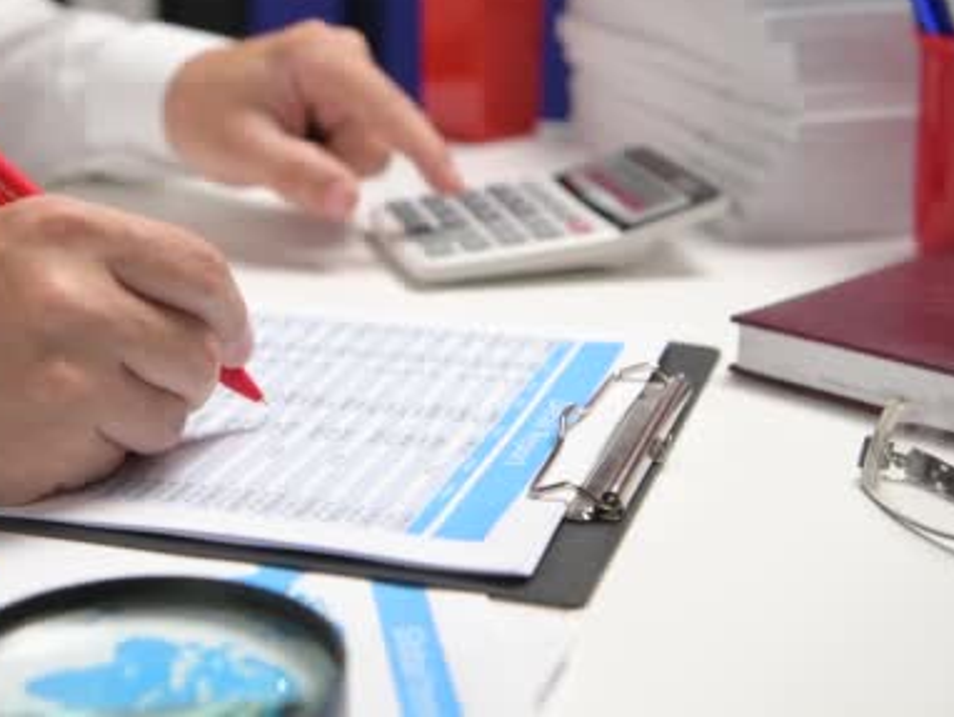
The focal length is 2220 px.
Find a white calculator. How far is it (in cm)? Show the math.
Pixel: (548, 218)
Endpoints: (378, 246), (720, 193)
Size in pixels = √((720 - 378)² + (246 - 193)²) = 346 px
Physical size ≈ 14.8 cm
Distance from the camera = focal length · physical size / size in pixels = 2220 · 14.8 / 346 = 95.0 cm
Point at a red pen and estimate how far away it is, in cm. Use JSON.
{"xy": [16, 188], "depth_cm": 78.1}
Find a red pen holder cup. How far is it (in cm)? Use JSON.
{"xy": [480, 46], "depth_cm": 116.6}
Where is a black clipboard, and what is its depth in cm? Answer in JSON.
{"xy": [558, 560], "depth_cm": 67.0}
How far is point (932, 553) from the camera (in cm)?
68.4
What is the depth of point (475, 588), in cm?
65.5
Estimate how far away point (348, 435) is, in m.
0.74
